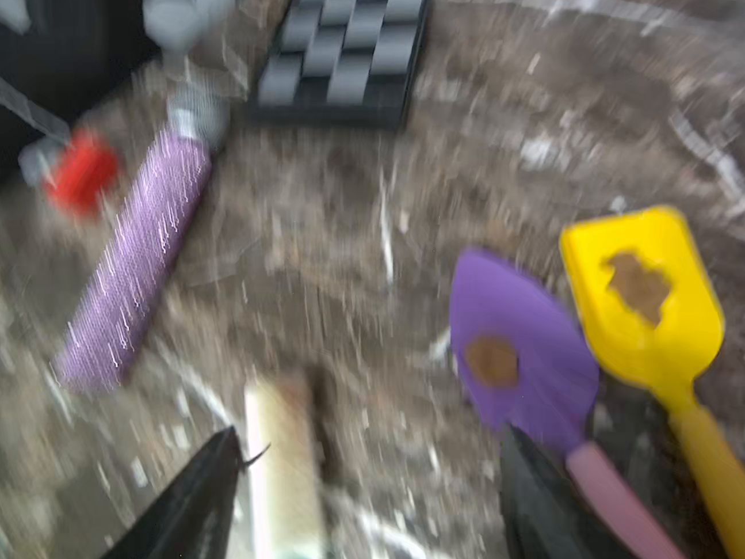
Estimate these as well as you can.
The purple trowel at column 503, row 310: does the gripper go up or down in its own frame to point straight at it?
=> Down.
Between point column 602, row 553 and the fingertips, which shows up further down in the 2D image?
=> Point column 602, row 553.
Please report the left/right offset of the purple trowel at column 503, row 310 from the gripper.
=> Right by 8.3 cm.
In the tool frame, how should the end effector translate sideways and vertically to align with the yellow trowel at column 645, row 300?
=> Right by 15.4 cm / down by 4.1 cm.
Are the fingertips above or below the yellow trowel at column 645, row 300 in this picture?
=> Below.
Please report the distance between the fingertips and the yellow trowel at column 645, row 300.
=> 19.4 cm.
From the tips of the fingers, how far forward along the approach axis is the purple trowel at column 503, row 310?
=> 12.3 cm.
